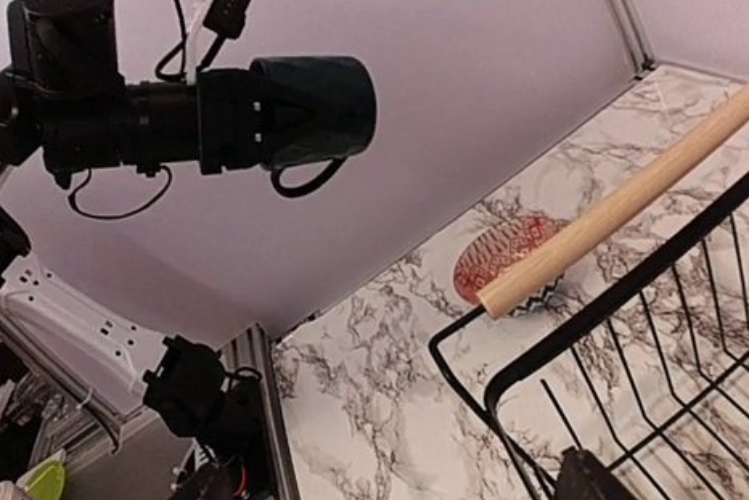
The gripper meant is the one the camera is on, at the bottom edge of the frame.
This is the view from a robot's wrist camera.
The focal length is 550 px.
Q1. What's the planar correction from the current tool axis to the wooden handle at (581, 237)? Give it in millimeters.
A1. 102 millimeters to the right, then 46 millimeters down

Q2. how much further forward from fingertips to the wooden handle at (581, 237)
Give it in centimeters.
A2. 18.0 centimeters

